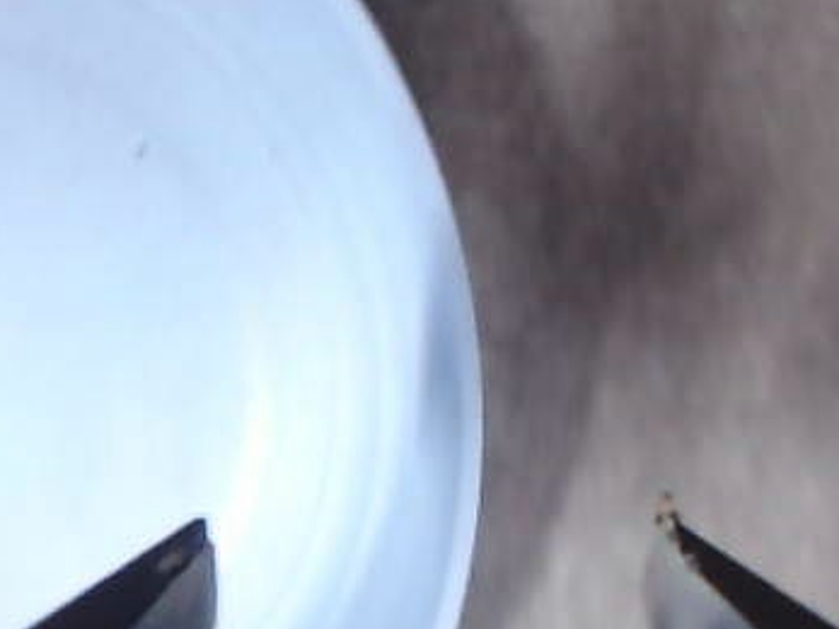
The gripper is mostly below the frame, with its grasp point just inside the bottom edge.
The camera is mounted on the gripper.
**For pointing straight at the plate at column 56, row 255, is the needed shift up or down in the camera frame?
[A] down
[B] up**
[B]

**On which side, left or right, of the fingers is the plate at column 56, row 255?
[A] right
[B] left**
[B]

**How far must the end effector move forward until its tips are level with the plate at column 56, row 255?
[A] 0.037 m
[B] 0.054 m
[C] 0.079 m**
[C]

